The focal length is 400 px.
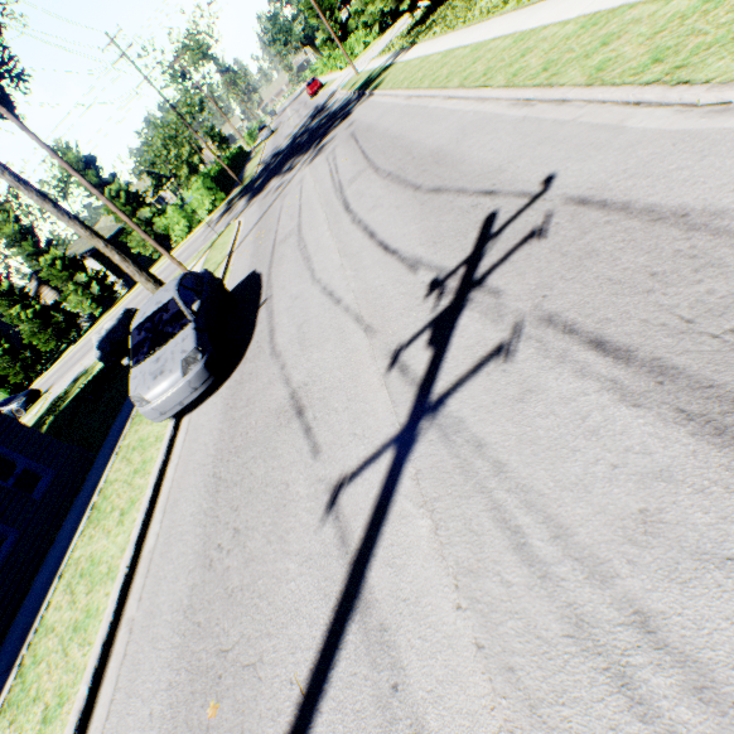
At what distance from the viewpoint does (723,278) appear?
9.81ft

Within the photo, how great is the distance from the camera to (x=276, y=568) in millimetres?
3903

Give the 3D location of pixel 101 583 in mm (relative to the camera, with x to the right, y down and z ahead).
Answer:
(-3757, 3050, 5613)

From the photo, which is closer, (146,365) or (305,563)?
(305,563)

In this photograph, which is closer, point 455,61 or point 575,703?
point 575,703

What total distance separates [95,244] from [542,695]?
68.3ft

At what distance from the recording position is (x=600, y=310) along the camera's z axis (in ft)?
11.4

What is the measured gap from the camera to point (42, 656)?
5.36 m

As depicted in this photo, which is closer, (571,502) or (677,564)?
(677,564)

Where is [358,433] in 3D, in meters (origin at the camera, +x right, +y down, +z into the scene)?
(-0.10, 0.72, 4.40)

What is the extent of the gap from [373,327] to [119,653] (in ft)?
16.2

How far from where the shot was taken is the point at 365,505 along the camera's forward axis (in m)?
3.71

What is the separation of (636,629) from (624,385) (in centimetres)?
153

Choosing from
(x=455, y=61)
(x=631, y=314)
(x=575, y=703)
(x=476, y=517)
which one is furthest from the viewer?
(x=455, y=61)

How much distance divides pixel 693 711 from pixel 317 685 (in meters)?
2.25

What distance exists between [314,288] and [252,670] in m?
6.17

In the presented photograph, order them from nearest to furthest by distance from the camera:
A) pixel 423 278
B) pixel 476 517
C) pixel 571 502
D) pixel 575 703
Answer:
1. pixel 575 703
2. pixel 571 502
3. pixel 476 517
4. pixel 423 278

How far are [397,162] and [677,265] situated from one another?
26.3 feet

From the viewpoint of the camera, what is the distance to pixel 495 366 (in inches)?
150

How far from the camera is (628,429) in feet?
8.97

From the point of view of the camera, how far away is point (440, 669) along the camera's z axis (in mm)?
2531

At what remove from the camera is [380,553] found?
3302mm

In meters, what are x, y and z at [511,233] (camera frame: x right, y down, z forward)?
(1.77, -1.64, 5.01)
